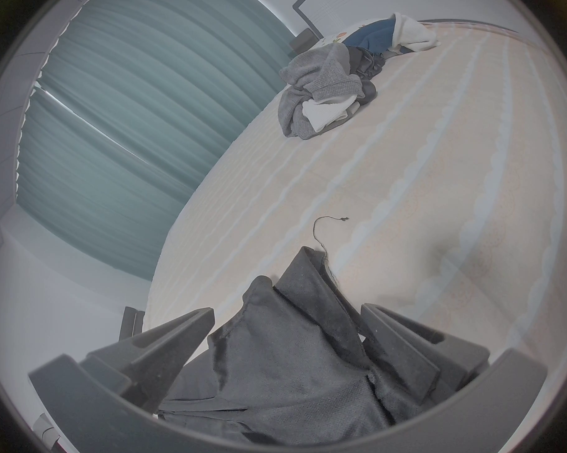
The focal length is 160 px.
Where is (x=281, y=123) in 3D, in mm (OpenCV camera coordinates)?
(-4, -253, 355)

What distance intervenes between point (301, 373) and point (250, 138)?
802 mm

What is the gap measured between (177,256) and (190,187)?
42.61 inches

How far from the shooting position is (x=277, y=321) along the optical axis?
144mm

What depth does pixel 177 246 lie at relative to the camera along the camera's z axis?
677mm

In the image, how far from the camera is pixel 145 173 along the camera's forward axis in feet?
3.848

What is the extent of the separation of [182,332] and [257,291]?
0.122 m

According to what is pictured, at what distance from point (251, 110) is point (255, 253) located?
143.9cm

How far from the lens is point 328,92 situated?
0.215 meters

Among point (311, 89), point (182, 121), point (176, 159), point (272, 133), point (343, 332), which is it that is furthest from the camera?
point (176, 159)

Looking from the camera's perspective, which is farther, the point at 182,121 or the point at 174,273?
the point at 182,121

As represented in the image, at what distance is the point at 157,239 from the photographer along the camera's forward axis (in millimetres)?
1585

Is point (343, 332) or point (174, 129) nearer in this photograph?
point (343, 332)

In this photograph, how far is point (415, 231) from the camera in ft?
0.366

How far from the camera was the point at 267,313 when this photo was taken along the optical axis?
0.513 feet

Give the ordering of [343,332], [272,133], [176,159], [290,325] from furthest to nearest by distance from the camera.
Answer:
[176,159]
[272,133]
[290,325]
[343,332]

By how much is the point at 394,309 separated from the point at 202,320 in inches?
5.14

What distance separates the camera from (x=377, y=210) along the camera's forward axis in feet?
0.471

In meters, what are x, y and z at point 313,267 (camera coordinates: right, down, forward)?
(0.028, 0.038, 0.145)

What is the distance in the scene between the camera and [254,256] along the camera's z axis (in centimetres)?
24.0

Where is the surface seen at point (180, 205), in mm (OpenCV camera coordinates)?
(-1058, -221, 1476)

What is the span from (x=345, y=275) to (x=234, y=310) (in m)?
0.166

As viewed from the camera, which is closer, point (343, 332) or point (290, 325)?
point (343, 332)
